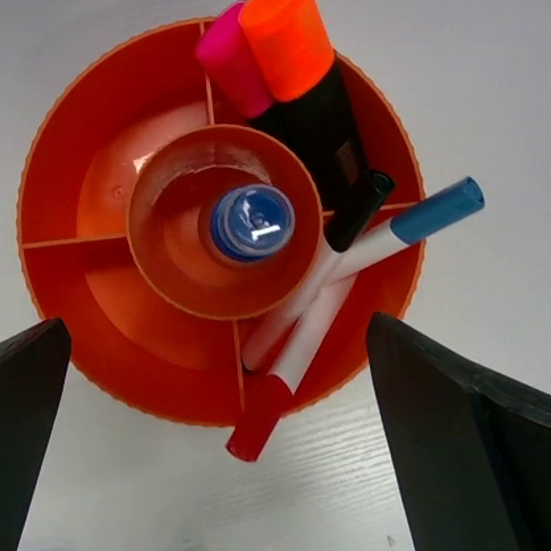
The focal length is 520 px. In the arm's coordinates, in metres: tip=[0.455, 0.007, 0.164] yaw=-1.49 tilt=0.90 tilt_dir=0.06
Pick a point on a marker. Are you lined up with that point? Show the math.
Marker: at (369, 193)
Going straight down, the gripper lands at: (217, 319)
Gap right in the picture ≈ 0.053 m
Gap up in the picture ≈ 0.043 m
Picture right, in the arm's axes = (cos(yaw), sin(yaw)) = (cos(-1.49), sin(-1.49)) = (0.081, -0.997)
Picture up, in the arm's axes = (-sin(yaw), cos(yaw)) = (0.997, 0.081)
Move = gap right × picture right + gap up × picture up = 0.053 × (0.081, -0.997) + 0.043 × (0.997, 0.081) = (0.047, -0.049) m
New position = tip + move = (0.455, 0.007) + (0.047, -0.049) = (0.502, -0.042) m
Distance to move = √(0.047² + (-0.049)²) = 0.068 m
Lined up (within 0.02 m)? 0.068 ≥ 0.02, so no
